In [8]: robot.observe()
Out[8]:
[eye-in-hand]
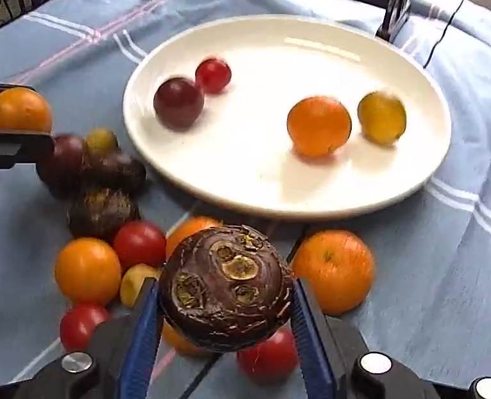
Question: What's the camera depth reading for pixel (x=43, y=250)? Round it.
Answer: 23 cm.

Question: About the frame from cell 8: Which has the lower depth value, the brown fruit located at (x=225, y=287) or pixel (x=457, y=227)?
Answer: The brown fruit located at (x=225, y=287).

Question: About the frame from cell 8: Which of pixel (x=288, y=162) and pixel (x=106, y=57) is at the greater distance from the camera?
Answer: Pixel (x=106, y=57).

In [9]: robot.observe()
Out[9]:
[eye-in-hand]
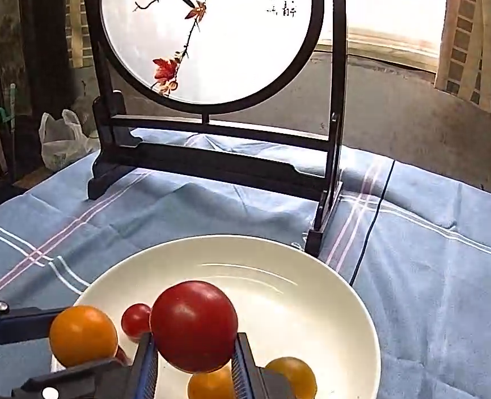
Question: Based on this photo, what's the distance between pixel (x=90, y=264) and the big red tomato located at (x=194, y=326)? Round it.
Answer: 31 cm.

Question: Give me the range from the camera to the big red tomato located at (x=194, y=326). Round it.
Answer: 10 cm.

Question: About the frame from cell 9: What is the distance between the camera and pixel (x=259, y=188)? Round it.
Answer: 46 cm.

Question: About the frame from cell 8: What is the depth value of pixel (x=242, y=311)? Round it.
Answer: 10 cm.

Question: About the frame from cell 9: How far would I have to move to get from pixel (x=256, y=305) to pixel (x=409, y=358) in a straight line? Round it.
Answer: 15 cm.

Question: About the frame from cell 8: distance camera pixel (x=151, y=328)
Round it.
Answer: 10 cm.

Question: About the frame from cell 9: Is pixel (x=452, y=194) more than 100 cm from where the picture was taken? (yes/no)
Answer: No.

